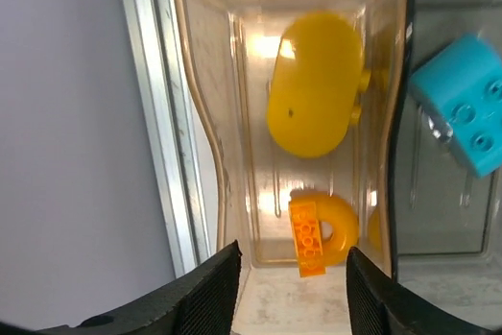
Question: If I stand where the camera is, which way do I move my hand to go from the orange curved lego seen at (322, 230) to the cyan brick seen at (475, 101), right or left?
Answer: right

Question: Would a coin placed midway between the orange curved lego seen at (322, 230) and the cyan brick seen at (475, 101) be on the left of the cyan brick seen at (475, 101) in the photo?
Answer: yes

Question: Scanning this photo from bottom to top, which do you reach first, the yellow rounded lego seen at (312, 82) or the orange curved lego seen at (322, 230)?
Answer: the orange curved lego

